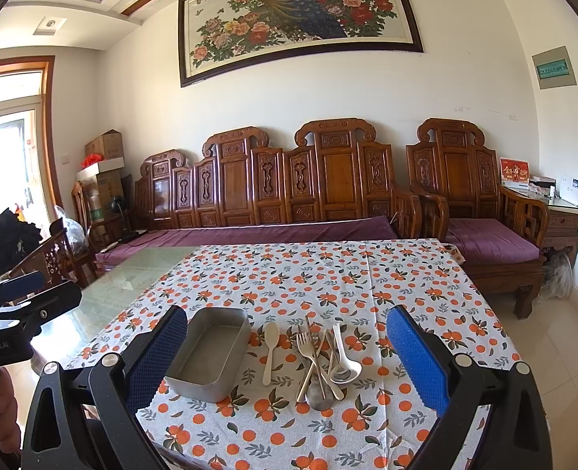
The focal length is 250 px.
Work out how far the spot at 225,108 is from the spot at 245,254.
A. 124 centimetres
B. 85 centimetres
A
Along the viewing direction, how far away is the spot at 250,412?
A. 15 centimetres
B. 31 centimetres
B
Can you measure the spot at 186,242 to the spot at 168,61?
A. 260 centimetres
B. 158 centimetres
B
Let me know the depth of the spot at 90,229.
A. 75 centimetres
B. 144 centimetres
B
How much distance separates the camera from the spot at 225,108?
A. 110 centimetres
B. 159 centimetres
B
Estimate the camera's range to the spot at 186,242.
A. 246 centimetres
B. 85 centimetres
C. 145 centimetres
C
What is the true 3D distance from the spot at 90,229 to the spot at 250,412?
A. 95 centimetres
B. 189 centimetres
B
